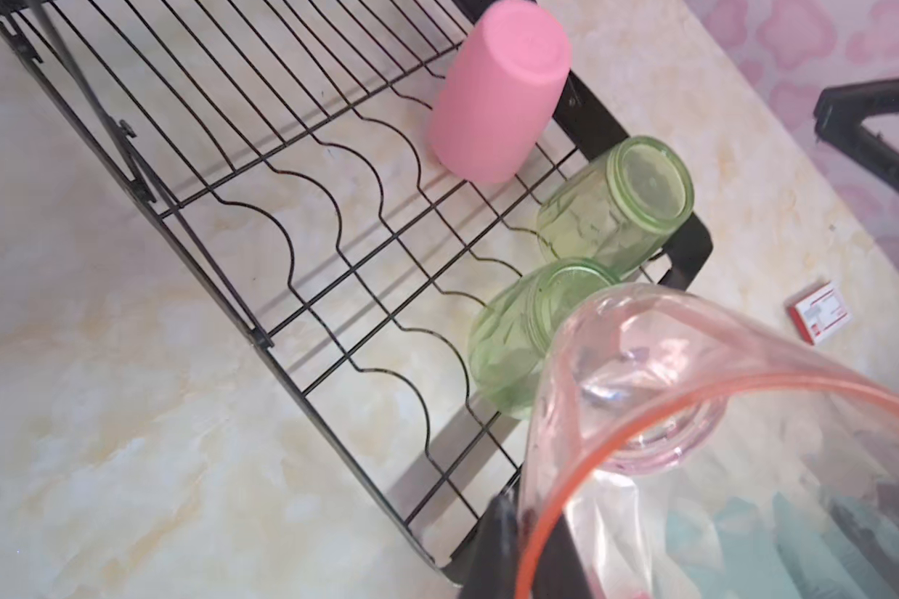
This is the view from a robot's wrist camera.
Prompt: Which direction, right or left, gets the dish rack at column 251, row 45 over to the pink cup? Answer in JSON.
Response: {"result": "right"}

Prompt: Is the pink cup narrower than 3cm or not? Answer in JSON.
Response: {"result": false}

